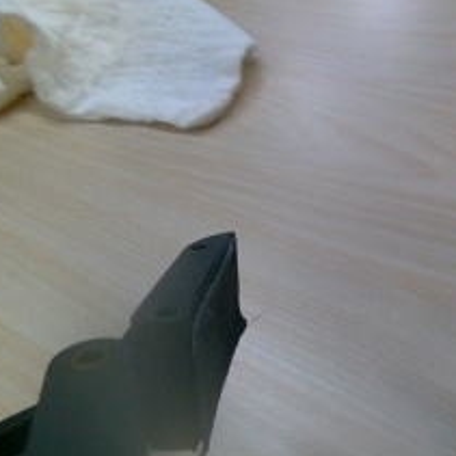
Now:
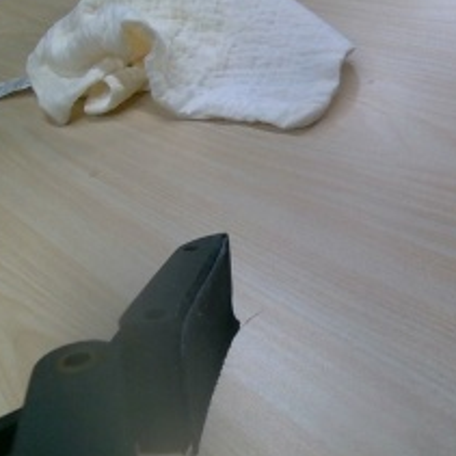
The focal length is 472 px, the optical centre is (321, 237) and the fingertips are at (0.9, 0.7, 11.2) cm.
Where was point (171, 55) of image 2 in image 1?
[61, 52]
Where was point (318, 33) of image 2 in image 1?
[218, 29]
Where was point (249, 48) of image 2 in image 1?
[146, 45]
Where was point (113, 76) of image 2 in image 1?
out of view
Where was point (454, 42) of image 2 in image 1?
[356, 38]
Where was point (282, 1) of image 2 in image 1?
out of view
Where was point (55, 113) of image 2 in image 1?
out of view
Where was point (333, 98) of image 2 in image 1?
[235, 95]
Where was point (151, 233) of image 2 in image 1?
[35, 246]
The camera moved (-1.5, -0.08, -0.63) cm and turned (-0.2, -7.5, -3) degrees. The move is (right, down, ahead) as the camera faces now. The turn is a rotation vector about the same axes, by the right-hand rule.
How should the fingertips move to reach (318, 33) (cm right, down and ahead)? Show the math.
Match in image 1: (218, 29)
Lens distortion: small
With the camera's turn undone = (218, 29) rotated by (0.2, 7.5, 3) degrees = (292, 27)
Disparity in x = 292 - 318 = -26 px
Pixels from centre = 292 - 321 = -29 px
Depth = (focal length × move right - pixels from centre × move ahead) / disparity = (472 × (-1.5) - (-29) × (-0.63)) / (-26) = (-708 - 18.27) / (-26) = -726.27 / (-26) = 27.9 cm
Right of the camera = (x - centre x) × depth / focal length = (318 - 321) × 27.9 / 472 = -0.2 cm
Down from the camera = (y - centre y) × depth / focal length = (33 - 237) × 27.9 / 472 = -12.1 cm
From the fingertips = (right, down, depth) - fingertips = (-0.2, -12.1, 27.9) - (0.9, 0.7, 11.2) = (-1.1, -12.8, 16.7) cm
Between the fingers? no
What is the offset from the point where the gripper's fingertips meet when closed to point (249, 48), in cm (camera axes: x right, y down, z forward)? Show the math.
Match in image 1: (146, 45)
Lens distortion: small
With the camera's turn undone = (146, 45) rotated by (0.2, 7.5, 3) degrees = (223, 43)
Disparity in x = 223 - 249 = -26 px
Pixels from centre = 223 - 321 = -98 px
Depth = (focal length × move right - pixels from centre × move ahead) / disparity = (472 × (-1.5) - (-98) × (-0.63)) / (-26) = (-708 - 61.74) / (-26) = -769.74 / (-26) = 29.6 cm
Right of the camera = (x - centre x) × depth / focal length = (249 - 321) × 29.6 / 472 = -4.5 cm
Down from the camera = (y - centre y) × depth / focal length = (48 - 237) × 29.6 / 472 = -11.9 cm
From the fingertips = (right, down, depth) - fingertips = (-4.5, -11.9, 29.6) - (0.9, 0.7, 11.2) = (-5.4, -12.6, 18.4) cm
Between the fingers? no
